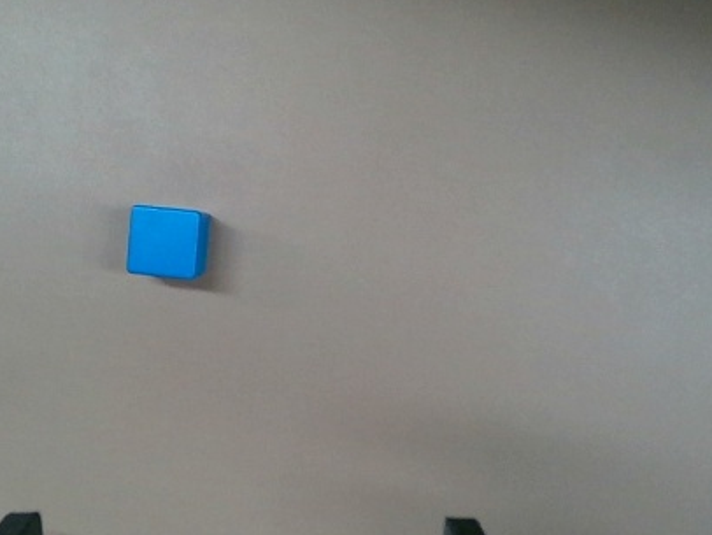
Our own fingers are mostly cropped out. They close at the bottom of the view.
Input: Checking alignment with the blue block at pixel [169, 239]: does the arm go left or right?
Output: left
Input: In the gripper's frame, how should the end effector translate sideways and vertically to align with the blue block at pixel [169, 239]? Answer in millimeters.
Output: 75 millimeters to the left, 56 millimeters up
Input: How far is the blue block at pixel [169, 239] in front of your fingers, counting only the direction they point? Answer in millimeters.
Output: 326 millimeters
